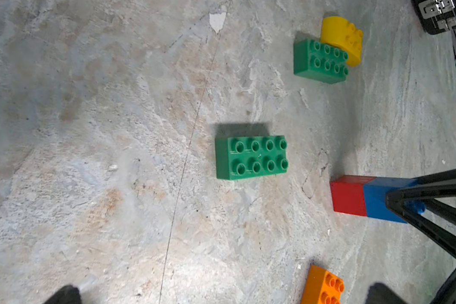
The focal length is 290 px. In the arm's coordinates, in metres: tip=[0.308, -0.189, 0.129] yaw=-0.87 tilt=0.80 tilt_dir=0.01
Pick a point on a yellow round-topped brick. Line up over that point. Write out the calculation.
Yellow round-topped brick: pixel (340, 34)
Spot straight below the gripper: (123, 228)
Error right in the image ≈ 0.226 m
Error up in the image ≈ 0.176 m
Image right, in the arm's axes = (cos(yaw), sin(yaw)) = (cos(-0.87), sin(-0.87)) = (0.645, -0.764)
Image up, in the arm's axes = (-sin(yaw), cos(yaw)) = (0.764, 0.645)
Move = error right × image right + error up × image up = 0.226 × (0.645, -0.764) + 0.176 × (0.764, 0.645) = (0.280, -0.059) m
Target = tip + move = (0.308, -0.189) + (0.280, -0.059) = (0.588, -0.248) m
Length of the move = √(0.280² + (-0.059)²) = 0.286 m
Lined up already (within 0.02 m)? 0.286 ≥ 0.02, so no
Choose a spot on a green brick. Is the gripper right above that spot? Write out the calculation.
Green brick: pixel (249, 156)
Spot straight below the gripper: (123, 228)
Error right in the image ≈ 0.094 m
Error up in the image ≈ 0.046 m
Image right, in the arm's axes = (cos(yaw), sin(yaw)) = (cos(-0.87), sin(-0.87)) = (0.645, -0.764)
Image up, in the arm's axes = (-sin(yaw), cos(yaw)) = (0.764, 0.645)
Move = error right × image right + error up × image up = 0.094 × (0.645, -0.764) + 0.046 × (0.764, 0.645) = (0.096, -0.042) m
Target = tip + move = (0.308, -0.189) + (0.096, -0.042) = (0.404, -0.231) m
Length of the move = √(0.096² + (-0.042)²) = 0.105 m
Lined up (within 0.02 m)? 0.105 ≥ 0.02, so no
